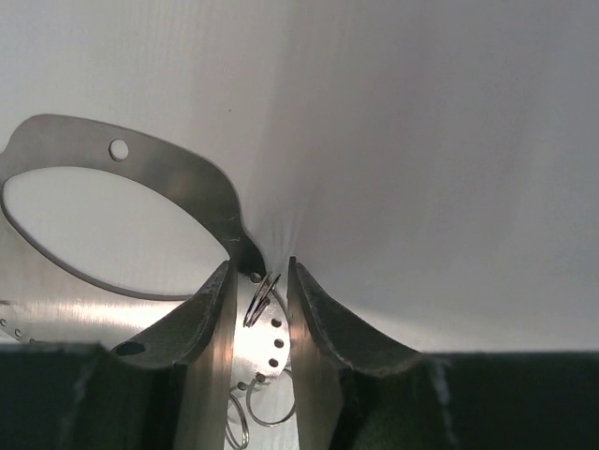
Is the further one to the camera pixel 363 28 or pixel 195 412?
pixel 363 28

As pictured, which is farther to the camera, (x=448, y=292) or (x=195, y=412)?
(x=448, y=292)

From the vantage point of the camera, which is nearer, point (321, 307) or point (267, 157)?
point (321, 307)

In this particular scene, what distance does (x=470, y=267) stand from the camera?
0.469ft

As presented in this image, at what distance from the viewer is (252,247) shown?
15.6cm

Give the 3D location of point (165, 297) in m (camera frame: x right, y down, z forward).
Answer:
(-0.058, 0.031, 0.169)

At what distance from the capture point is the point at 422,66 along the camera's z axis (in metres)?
0.132

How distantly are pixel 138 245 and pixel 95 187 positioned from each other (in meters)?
0.030

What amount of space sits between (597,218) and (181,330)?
13.0 centimetres

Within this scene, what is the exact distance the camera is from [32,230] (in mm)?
176

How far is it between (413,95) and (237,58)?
6.2 cm

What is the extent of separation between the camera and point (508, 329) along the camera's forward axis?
14.5 centimetres

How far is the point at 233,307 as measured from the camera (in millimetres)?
146

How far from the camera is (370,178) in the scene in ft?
0.468

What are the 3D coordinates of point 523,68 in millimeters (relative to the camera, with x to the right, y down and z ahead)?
(67, -47, 127)

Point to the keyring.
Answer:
[261,301]

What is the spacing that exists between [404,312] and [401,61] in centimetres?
8.7

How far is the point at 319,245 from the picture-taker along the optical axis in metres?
0.151
